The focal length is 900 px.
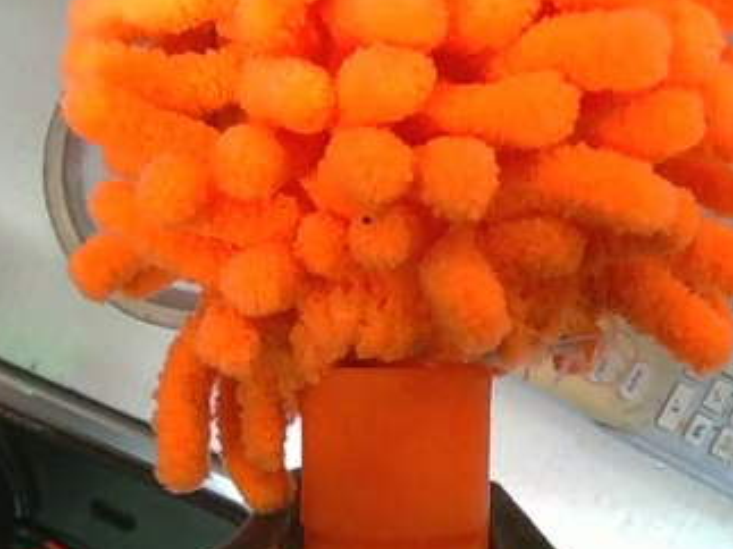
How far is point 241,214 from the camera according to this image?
0.339ft

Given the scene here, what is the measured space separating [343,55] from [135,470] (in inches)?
8.39

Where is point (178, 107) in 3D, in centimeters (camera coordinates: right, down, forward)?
(-2.2, -1.9, 10.9)

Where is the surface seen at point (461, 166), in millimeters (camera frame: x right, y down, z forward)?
(10, -11, 94)

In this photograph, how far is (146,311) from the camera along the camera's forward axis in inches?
11.13

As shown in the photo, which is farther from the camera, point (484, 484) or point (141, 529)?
point (141, 529)

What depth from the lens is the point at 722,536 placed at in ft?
0.86

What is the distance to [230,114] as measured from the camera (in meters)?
0.11

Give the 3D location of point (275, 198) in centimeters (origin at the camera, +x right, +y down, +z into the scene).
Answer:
(-1.0, -0.8, 10.3)

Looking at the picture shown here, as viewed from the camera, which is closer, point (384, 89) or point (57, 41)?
point (384, 89)

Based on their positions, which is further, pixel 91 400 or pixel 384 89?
pixel 91 400

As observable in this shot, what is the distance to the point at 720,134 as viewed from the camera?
0.11 m

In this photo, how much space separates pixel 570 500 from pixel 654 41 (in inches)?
7.95

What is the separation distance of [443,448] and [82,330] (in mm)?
212

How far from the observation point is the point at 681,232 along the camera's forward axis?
10.2 centimetres

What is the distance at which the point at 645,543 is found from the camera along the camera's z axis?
0.871ft

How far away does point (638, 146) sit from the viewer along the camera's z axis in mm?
99

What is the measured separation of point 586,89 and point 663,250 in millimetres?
21

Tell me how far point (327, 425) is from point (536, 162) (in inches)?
1.56

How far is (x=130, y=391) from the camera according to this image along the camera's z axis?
0.29m

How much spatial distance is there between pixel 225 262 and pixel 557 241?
0.04 meters

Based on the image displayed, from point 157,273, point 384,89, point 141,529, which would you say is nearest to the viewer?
point 384,89

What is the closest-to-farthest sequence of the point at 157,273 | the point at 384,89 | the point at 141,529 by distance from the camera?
the point at 384,89 → the point at 157,273 → the point at 141,529
